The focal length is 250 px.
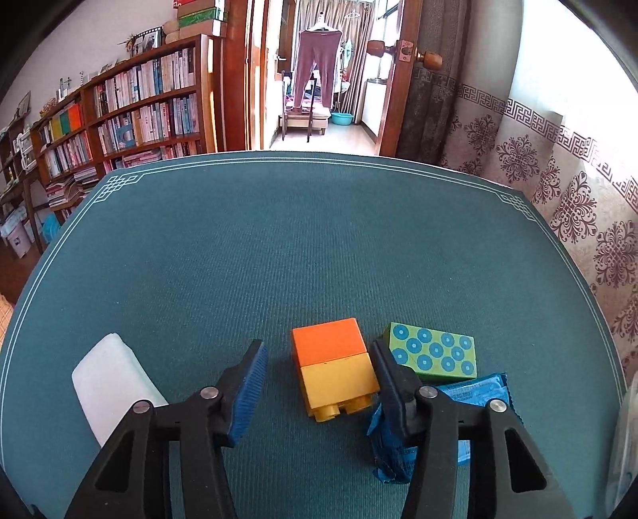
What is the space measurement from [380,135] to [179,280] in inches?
22.82

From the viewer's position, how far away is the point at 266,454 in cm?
9.9

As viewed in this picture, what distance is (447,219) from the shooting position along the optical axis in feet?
0.790

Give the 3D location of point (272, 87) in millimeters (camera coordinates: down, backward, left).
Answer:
(-2097, -2030, 527)

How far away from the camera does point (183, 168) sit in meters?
0.272

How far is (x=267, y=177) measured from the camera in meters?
0.258

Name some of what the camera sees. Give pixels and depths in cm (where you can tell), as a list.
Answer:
- orange-and-yellow block [335,367]: 10.2 cm
- tabletop [279,248]: 18.8 cm
- blue wrapped packet [475,393]: 10.4 cm
- white block [110,379]

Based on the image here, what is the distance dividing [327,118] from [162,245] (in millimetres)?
3292

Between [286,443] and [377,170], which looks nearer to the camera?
[286,443]

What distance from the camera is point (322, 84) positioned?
1.896 meters

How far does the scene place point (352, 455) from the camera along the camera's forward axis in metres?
0.102

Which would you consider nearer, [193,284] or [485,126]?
[193,284]

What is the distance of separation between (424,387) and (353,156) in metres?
0.320

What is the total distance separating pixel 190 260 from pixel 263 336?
3.54 inches

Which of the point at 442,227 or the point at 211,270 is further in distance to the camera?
the point at 442,227

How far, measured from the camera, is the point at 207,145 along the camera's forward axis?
0.952 metres

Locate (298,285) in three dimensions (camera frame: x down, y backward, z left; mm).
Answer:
(3, -168, 15)

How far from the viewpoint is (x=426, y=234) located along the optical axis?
0.217 meters
